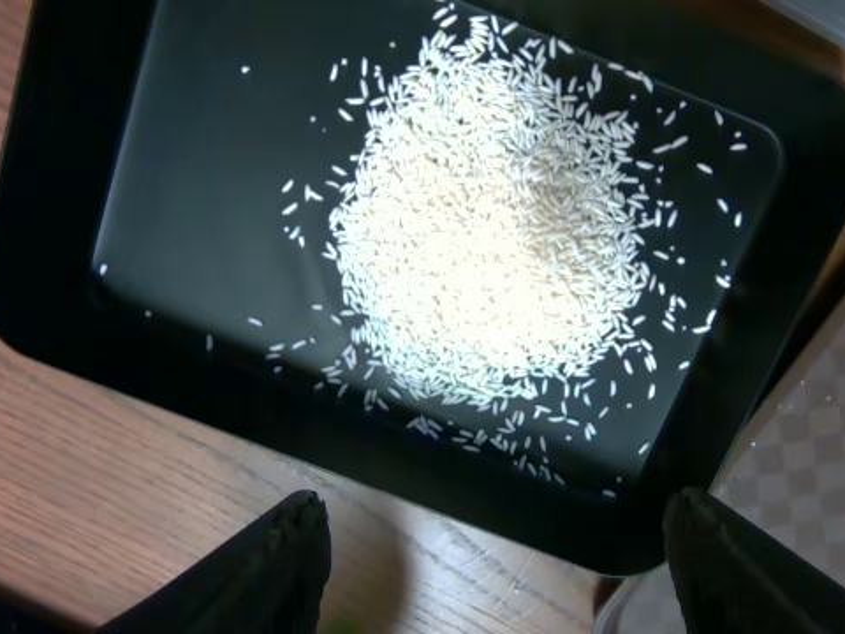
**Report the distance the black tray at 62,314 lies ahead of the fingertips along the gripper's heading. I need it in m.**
About 0.132 m, forward only.

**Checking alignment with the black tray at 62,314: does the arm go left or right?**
From what I can see, left.

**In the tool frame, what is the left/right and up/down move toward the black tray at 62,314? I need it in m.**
Shift 0.171 m to the left and 0.026 m down.

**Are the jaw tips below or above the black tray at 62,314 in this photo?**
The jaw tips appear below the black tray at 62,314 in the photo.

